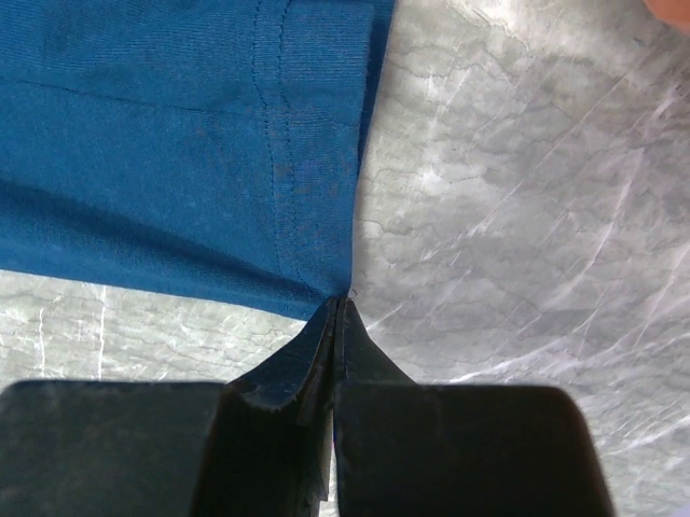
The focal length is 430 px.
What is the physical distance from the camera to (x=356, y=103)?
124 mm

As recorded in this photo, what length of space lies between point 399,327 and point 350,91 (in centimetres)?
9.1

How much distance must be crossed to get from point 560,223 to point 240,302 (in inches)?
4.62

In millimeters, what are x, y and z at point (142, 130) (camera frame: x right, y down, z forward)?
(-64, -38, 128)

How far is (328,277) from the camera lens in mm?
152

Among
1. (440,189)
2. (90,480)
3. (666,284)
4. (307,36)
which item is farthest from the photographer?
(666,284)

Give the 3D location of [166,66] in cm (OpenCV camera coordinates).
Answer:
(-5.1, -5.2, 11.5)

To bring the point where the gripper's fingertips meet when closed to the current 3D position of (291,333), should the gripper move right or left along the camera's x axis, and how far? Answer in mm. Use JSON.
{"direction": "left", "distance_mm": 19}

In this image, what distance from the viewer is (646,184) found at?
140 millimetres

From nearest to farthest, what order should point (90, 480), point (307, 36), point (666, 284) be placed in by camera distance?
point (90, 480) → point (307, 36) → point (666, 284)

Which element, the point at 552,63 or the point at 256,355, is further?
the point at 256,355

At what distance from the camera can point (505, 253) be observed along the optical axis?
0.499 feet

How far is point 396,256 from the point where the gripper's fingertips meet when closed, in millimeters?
28

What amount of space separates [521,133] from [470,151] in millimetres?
16

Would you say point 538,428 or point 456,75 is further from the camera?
point 456,75

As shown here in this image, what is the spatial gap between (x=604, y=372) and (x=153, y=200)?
193 millimetres

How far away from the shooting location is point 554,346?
0.573 ft

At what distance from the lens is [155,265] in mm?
147

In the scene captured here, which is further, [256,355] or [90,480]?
[256,355]

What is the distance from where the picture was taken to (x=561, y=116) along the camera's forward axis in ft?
0.420

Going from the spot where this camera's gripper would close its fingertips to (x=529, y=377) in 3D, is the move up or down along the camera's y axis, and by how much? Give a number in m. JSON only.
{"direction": "down", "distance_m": 0.034}

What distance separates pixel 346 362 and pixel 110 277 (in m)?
0.107

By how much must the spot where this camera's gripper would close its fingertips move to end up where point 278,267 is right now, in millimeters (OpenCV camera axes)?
(-21, -14, 2)

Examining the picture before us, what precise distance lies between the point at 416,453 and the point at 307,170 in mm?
113

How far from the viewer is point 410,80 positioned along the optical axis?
0.401 feet

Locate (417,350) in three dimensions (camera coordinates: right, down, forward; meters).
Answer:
(0.026, 0.039, 0.174)

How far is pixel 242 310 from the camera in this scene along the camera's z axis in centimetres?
16.3
